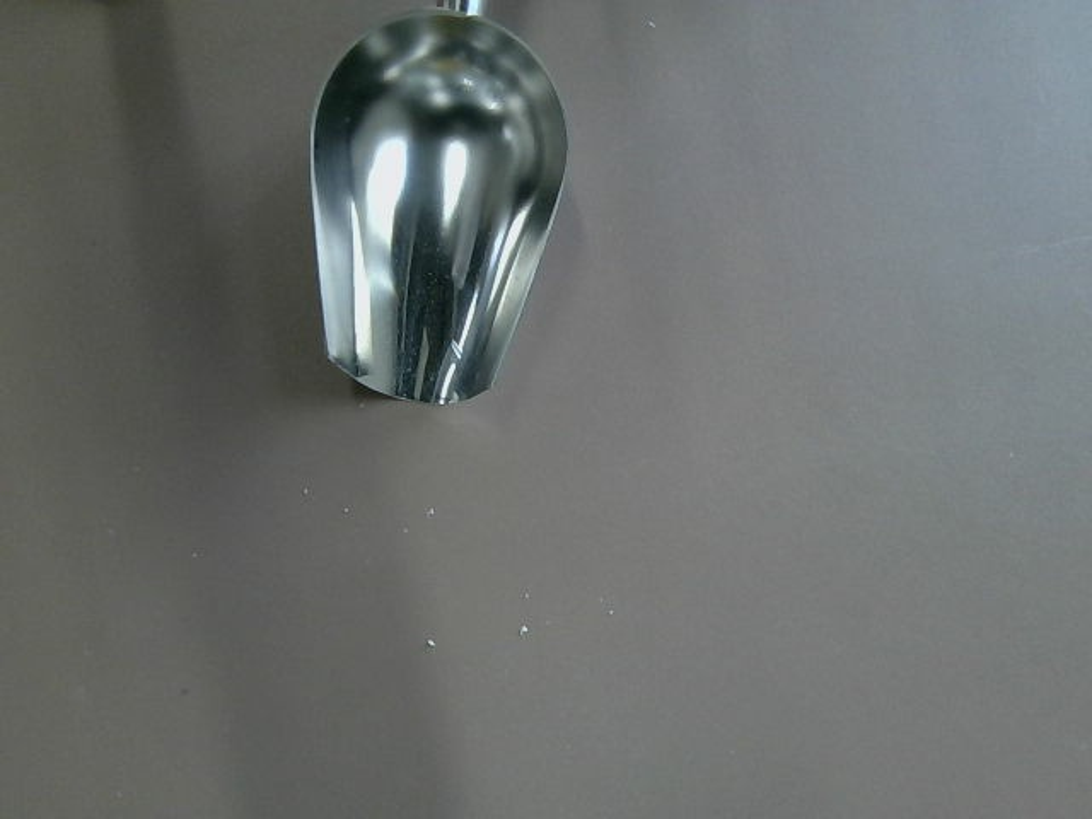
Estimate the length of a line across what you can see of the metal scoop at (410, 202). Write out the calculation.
Physical span: about 9.3 cm
Opposite edges: (313, 202), (558, 202)
Apparent span = 558 - 313 = 245 px
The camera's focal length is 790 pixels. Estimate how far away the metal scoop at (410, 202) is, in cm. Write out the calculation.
Depth = focal length * physical span / apparent span = 790 * 9.3 / 245 = 30.0 cm
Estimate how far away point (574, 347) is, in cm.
33.5
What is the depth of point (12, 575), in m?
0.33
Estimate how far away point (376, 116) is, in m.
0.30
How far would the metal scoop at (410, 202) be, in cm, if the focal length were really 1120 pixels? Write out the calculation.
Depth = focal length * physical span / apparent span = 1120 * 9.3 / 245 = 42.5 cm
